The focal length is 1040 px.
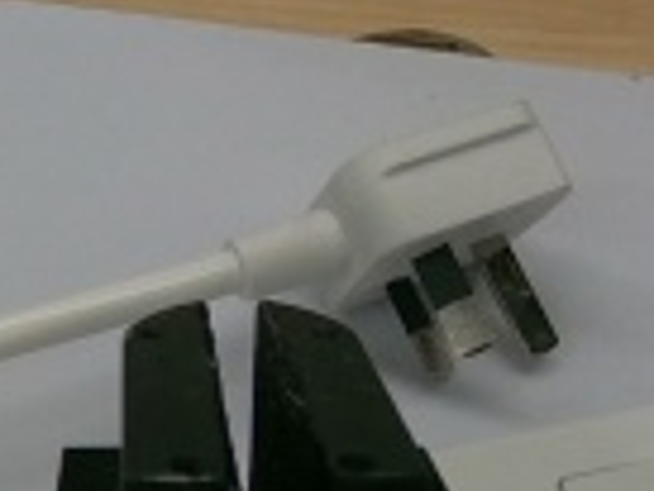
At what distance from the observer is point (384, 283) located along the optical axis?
0.579 ft

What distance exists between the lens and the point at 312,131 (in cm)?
22.6

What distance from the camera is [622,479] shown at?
132 mm

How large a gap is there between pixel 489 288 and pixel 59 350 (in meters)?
0.08

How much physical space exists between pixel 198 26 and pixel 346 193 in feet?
0.37

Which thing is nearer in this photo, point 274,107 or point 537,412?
point 537,412

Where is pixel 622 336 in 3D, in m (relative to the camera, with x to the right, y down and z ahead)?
(0.048, 0.016, 0.183)

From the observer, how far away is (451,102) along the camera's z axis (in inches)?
9.06

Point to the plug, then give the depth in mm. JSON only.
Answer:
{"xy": [446, 202], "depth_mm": 161}

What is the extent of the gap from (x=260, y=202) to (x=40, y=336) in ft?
0.23

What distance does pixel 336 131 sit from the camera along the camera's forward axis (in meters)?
0.23

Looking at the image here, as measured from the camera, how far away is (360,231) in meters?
0.16

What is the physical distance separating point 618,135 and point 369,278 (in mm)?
77

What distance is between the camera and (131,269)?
7.80 inches

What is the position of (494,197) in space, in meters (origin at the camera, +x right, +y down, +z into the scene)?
(0.024, -0.007, 0.164)

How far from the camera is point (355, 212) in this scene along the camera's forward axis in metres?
0.16
